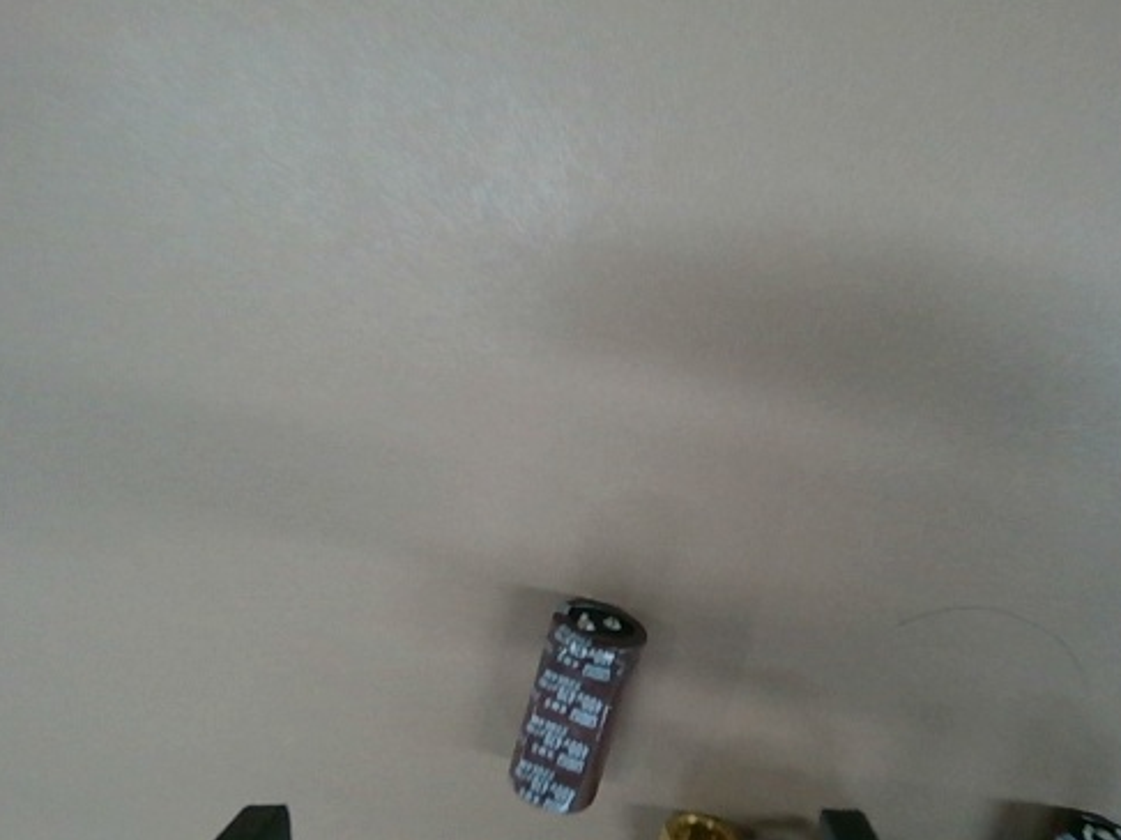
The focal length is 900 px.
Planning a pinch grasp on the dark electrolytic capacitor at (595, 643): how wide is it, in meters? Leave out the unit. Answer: 0.026
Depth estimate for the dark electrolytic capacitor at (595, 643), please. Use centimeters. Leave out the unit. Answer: 26.0
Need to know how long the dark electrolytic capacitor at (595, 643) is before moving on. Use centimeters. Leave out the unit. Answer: 6.6
